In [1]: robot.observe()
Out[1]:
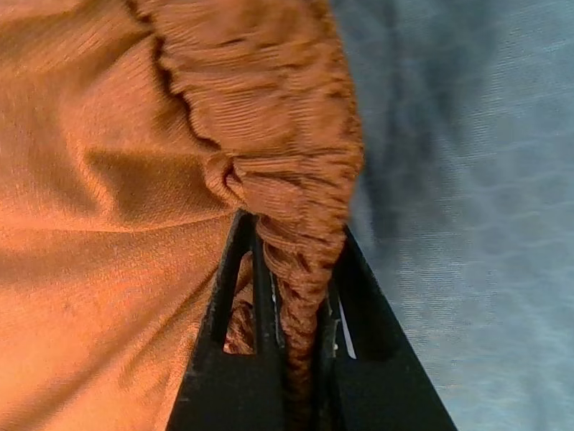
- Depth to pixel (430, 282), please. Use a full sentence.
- Relative to the camera, pixel (430, 282) sits at a depth of 10.7 centimetres.
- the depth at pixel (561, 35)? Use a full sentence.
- The picture puts pixel (561, 35) at a depth of 8.3 centimetres.
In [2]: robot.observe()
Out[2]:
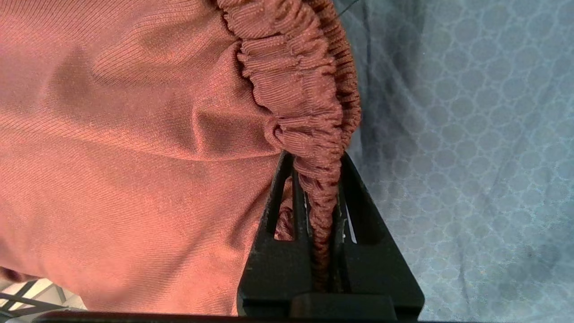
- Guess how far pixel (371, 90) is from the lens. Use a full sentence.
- The distance between the lens and pixel (371, 90) is 10.6 centimetres.
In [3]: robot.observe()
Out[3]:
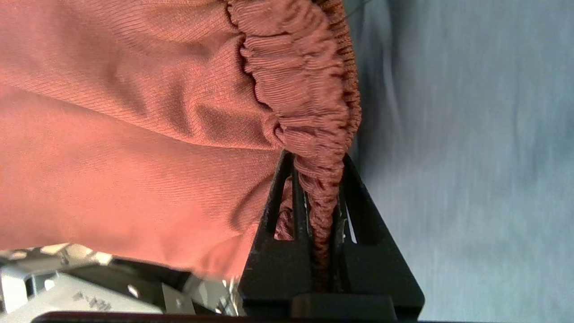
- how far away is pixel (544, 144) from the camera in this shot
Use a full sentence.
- From the viewpoint of this photo, pixel (544, 144) is 9.2 centimetres away.
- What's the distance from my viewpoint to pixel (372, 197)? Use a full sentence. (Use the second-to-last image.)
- Looking through the camera, pixel (372, 197) is about 11.9 centimetres away.
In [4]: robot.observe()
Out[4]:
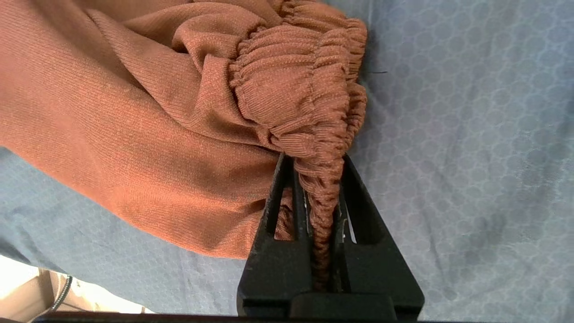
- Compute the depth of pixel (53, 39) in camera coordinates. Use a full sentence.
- The range from the camera to pixel (53, 39) is 13.9 centimetres.
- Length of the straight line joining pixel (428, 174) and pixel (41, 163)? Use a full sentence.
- The distance of pixel (428, 174) from pixel (41, 163) is about 22.2 centimetres.
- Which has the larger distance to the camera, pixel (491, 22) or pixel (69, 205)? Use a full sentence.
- Comparing pixel (491, 22) with pixel (69, 205), the object at greater depth is pixel (69, 205).
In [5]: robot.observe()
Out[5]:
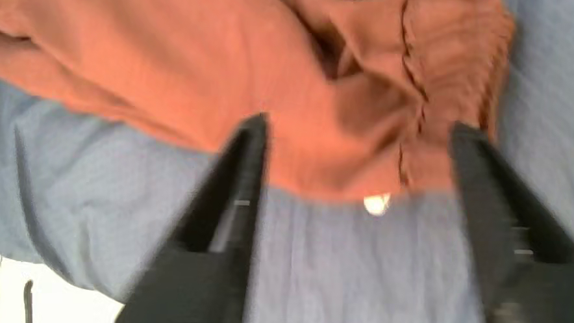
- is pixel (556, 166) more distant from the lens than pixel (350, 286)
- no
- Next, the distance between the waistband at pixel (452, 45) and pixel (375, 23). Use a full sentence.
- From the waistband at pixel (452, 45) to pixel (375, 23) it is 4.0 centimetres.
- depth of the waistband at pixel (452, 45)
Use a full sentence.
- The camera sees the waistband at pixel (452, 45) at a depth of 19.7 centimetres.
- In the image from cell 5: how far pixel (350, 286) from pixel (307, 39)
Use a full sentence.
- The estimated distance from pixel (307, 39) to pixel (350, 286) is 15.9 centimetres.
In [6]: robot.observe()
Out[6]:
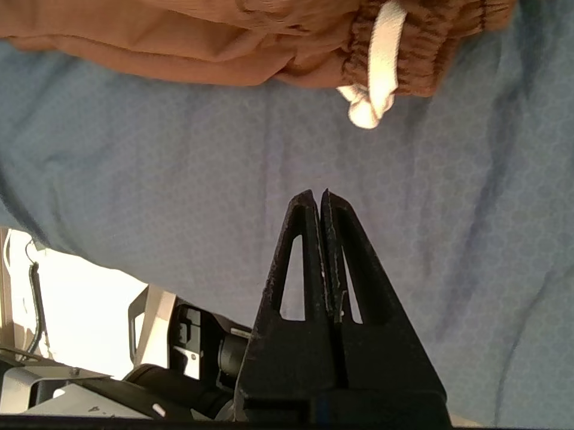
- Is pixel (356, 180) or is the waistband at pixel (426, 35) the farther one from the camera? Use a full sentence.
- For pixel (356, 180) versus the waistband at pixel (426, 35), the deeper object is pixel (356, 180).
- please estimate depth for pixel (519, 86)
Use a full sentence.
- The picture puts pixel (519, 86) at a depth of 16.6 centimetres.
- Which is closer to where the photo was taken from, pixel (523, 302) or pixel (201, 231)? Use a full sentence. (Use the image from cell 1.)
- Of the two, pixel (523, 302) and pixel (201, 231), the one nearest the camera is pixel (523, 302).
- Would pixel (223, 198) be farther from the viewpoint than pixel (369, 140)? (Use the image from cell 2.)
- yes
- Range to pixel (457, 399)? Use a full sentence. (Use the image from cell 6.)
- The picture puts pixel (457, 399) at a depth of 22.1 centimetres.
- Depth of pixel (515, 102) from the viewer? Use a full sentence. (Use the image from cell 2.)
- Pixel (515, 102) is at a depth of 9.1 centimetres.
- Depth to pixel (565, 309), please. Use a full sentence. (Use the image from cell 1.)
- The z-distance from the camera to pixel (565, 309) is 10.4 centimetres.
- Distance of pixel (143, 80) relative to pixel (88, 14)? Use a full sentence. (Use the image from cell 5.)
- The segment joining pixel (88, 14) and pixel (143, 80) has a length of 6.5 centimetres.
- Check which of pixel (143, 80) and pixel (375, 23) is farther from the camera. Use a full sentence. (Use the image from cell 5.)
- When pixel (143, 80) and pixel (375, 23) are compared by camera distance, the farther is pixel (143, 80).
